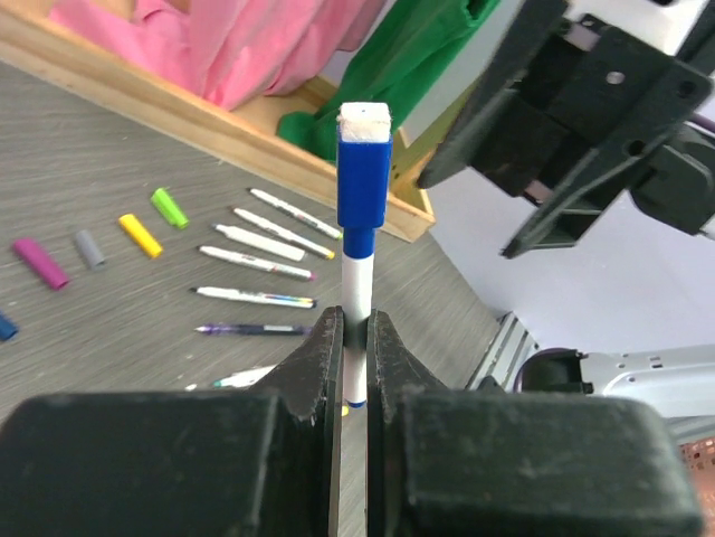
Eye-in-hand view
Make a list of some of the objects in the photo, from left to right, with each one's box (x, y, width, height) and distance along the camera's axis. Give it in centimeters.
- blue marker cap: [0, 313, 19, 28]; 26.9 cm
- wooden box: [0, 0, 435, 242]; 48.1 cm
- purple marker cap: [12, 237, 57, 53]; 30.2 cm
- pink cloth: [50, 0, 335, 109]; 45.0 cm
- gray marker cap: [75, 229, 31, 41]; 33.3 cm
- yellow marker cap: [118, 214, 45, 44]; 36.7 cm
- green marker cap: [151, 188, 38, 41]; 40.3 cm
- white marker: [190, 286, 127, 23]; 39.7 cm
- purple pen: [194, 323, 117, 13]; 36.8 cm
- white marker: [198, 246, 117, 35]; 42.7 cm
- white marker: [212, 224, 93, 38]; 44.2 cm
- white marker: [230, 208, 105, 52]; 48.1 cm
- white marker: [248, 188, 95, 51]; 50.8 cm
- green cloth: [277, 0, 222, 162]; 44.7 cm
- blue marker cap: [337, 103, 55, 157]; 9.9 cm

